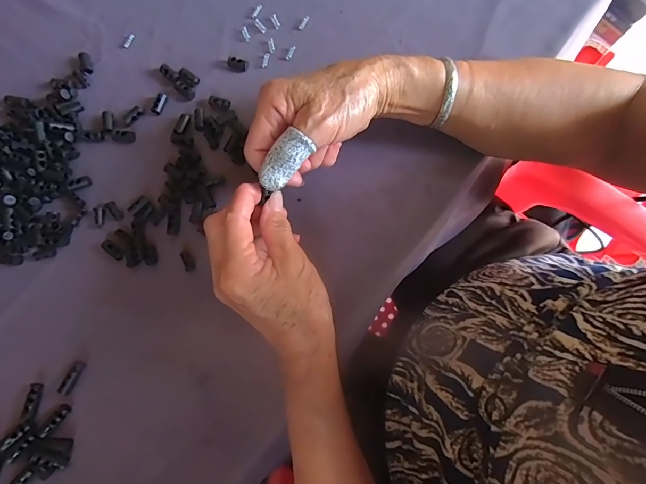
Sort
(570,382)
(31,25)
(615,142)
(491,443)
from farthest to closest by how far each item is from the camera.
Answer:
1. (31,25)
2. (615,142)
3. (491,443)
4. (570,382)

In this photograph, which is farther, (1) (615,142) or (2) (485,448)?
(1) (615,142)

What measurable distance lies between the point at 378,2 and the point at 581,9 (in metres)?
0.202

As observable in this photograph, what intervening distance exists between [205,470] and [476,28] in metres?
0.457

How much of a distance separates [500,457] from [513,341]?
0.080m

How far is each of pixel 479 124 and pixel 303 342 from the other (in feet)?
0.722

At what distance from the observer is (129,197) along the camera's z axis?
1.063 ft

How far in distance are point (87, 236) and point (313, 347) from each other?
21.6 centimetres

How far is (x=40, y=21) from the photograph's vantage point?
358mm

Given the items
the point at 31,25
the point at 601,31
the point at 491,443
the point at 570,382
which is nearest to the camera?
the point at 570,382

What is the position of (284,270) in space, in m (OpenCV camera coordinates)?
(-0.026, 0.019, 0.255)

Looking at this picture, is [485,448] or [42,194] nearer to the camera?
[485,448]

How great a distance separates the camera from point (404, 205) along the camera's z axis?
13.36 inches

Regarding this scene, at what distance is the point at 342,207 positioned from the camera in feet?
1.101

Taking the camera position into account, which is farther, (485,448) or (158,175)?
(158,175)

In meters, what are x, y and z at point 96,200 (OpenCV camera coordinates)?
(-0.194, -0.035, 0.322)

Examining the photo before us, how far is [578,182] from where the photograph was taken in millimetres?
365

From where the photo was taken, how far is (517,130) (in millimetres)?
308

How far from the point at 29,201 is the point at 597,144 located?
468 mm

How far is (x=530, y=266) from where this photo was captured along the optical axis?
350 mm

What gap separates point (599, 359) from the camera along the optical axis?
0.231 metres

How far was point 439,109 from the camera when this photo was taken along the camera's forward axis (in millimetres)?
296

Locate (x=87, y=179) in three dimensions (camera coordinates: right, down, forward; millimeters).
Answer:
(-204, -54, 325)
